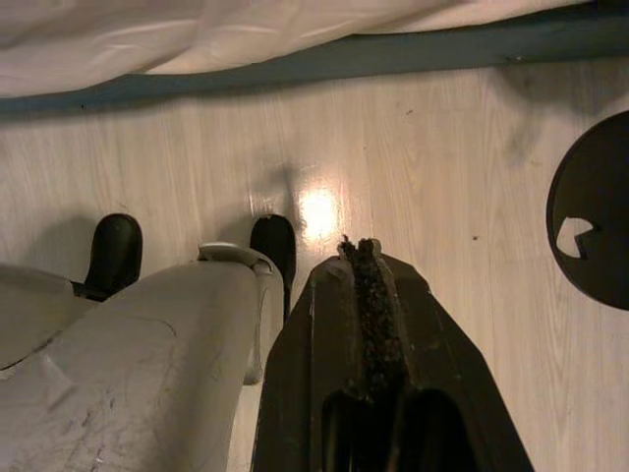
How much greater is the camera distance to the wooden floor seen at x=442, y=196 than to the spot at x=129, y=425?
About 54.1 cm

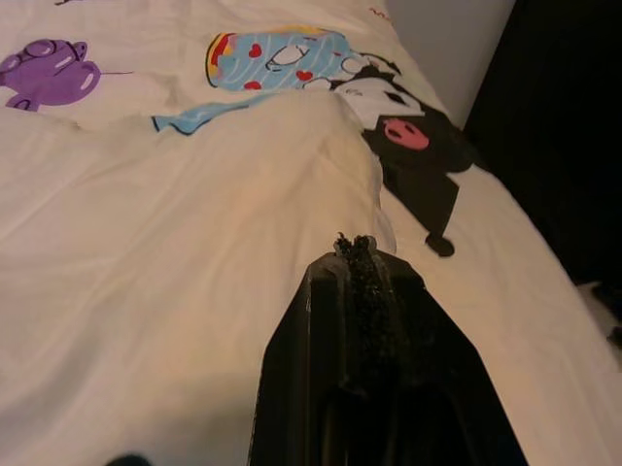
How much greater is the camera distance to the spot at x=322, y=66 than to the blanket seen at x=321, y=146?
About 18.7 cm

